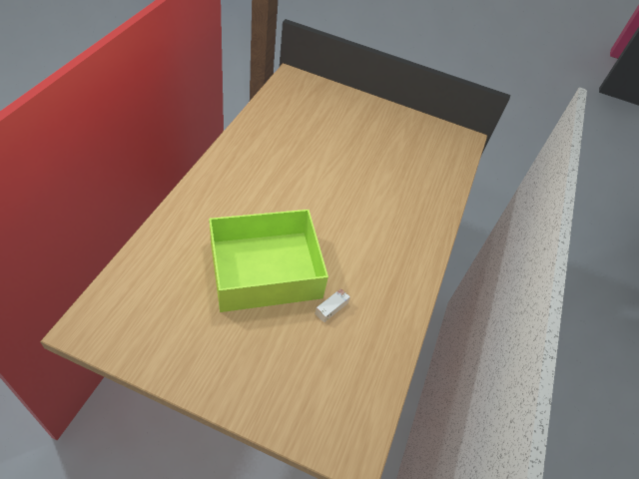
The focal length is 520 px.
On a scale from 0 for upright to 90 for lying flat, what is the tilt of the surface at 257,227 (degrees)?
0°
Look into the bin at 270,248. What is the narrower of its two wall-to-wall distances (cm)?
17.0 cm
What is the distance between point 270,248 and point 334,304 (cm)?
20.0 cm
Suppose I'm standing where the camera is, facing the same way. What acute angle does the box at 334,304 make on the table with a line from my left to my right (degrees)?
45°
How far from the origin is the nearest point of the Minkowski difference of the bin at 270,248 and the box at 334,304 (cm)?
1.5 cm
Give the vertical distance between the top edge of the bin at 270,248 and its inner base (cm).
7.6 cm
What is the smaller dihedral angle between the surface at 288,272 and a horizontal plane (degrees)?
0°
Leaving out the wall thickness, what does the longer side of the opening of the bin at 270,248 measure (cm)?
20.4 cm
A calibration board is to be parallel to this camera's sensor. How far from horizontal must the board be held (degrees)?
39°
